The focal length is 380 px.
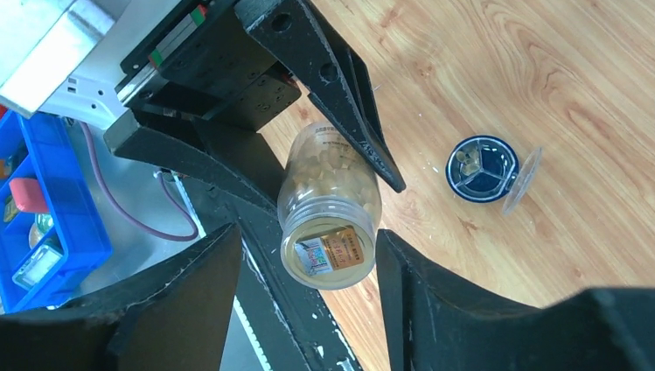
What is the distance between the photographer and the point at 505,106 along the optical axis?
421 mm

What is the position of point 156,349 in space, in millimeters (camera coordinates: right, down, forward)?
(-35, 34, 76)

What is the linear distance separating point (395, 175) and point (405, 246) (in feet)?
0.27

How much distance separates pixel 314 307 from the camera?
19.37 inches

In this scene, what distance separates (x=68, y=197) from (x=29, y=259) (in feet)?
0.42

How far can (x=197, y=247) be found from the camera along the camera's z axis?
0.12 metres

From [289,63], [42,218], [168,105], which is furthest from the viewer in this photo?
[42,218]

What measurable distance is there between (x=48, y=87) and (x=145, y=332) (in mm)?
72

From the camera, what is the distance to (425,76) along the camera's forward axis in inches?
18.21

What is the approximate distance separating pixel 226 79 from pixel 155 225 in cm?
53.0

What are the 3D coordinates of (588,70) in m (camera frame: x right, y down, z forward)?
(0.271, -0.119, 0.391)

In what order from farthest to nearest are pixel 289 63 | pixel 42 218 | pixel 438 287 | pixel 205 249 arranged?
pixel 42 218 > pixel 289 63 > pixel 205 249 > pixel 438 287

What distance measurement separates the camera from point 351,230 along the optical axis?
0.487ft

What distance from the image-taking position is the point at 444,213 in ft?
1.43

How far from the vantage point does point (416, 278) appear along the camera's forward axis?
91 mm

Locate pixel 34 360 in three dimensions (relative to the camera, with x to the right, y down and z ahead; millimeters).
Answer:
(-39, 23, 48)

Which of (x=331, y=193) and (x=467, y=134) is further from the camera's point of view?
(x=467, y=134)

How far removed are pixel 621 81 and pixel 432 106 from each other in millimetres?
185

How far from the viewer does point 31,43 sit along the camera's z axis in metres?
0.09

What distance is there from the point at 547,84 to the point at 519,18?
0.276 feet

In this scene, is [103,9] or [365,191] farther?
[365,191]

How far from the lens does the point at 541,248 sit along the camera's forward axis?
15.42 inches

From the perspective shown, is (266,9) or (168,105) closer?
(266,9)
